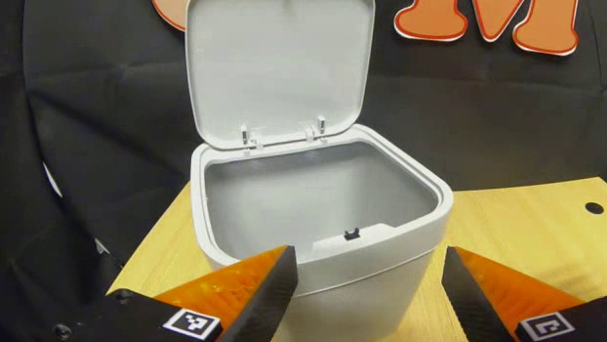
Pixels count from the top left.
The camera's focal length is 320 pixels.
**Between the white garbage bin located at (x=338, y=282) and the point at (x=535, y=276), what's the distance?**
I'd say 47.0cm.

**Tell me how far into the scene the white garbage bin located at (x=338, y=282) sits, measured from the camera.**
I'd say 24.7cm.

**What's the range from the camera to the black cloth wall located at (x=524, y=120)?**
Somewhere near 53.7cm.

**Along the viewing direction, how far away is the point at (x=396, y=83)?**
Somewhere near 51.2cm.

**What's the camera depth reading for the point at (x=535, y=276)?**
About 45.3cm from the camera.

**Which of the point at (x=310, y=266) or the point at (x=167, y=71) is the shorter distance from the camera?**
The point at (x=310, y=266) is closest.

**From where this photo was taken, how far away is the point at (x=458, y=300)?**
I'd say 11.8cm.

